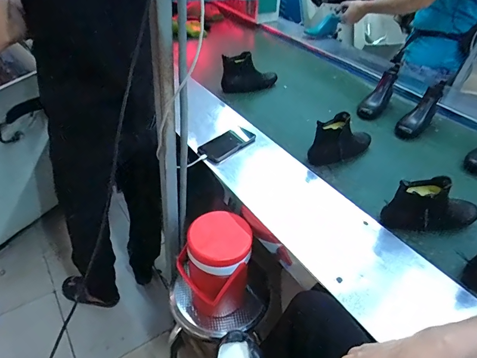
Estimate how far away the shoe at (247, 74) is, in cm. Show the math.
Edges: (221, 76), (277, 76)
Real span across the view ≈ 21.9 cm
Span in pixels = 277 - 221 = 56 px
Focal length ≈ 330 px
Depth = focal length × real span / span in pixels = 330 × 21.9 / 56 = 129.1 cm
